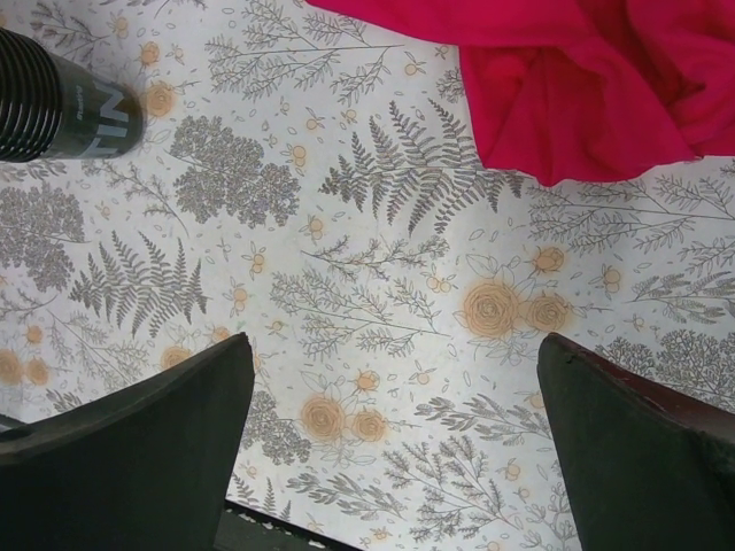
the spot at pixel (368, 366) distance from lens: 0.407 meters.
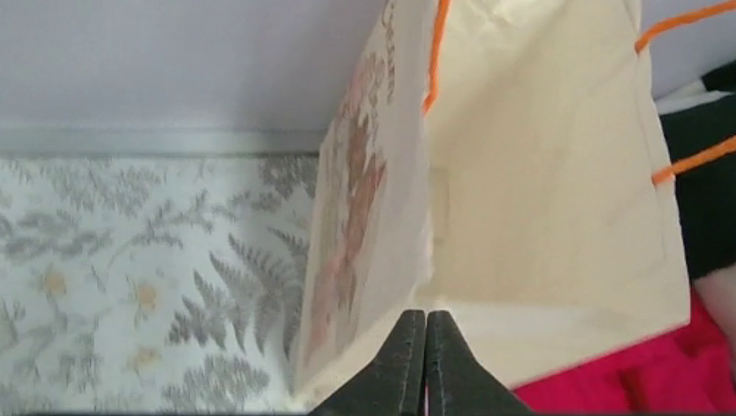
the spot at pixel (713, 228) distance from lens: 0.477 meters.
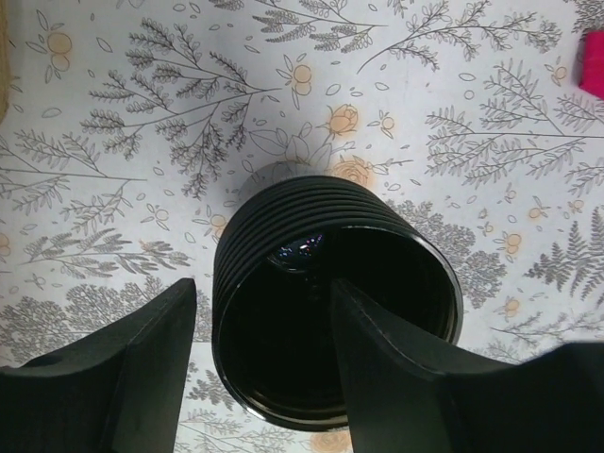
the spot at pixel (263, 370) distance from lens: 0.164 meters.
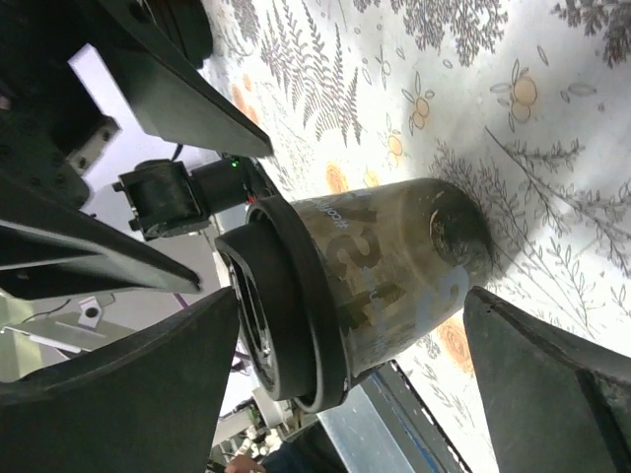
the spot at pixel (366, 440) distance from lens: 0.572 meters.
